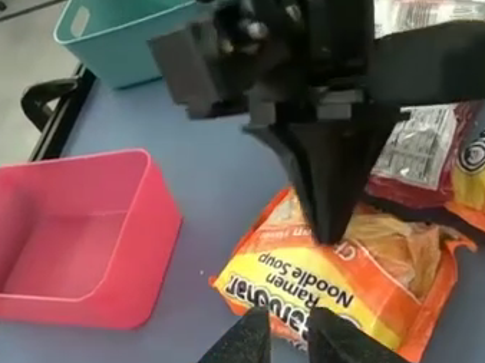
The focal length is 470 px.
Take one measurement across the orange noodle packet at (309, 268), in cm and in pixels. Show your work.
Physical span ≈ 13.0 cm
Endpoints: (236, 248), (443, 305)
Span in pixels = √((443 - 236)² + (305 - 248)²) = 215 px
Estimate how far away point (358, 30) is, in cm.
20.8
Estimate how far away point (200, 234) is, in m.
0.37
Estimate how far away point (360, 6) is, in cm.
20.6
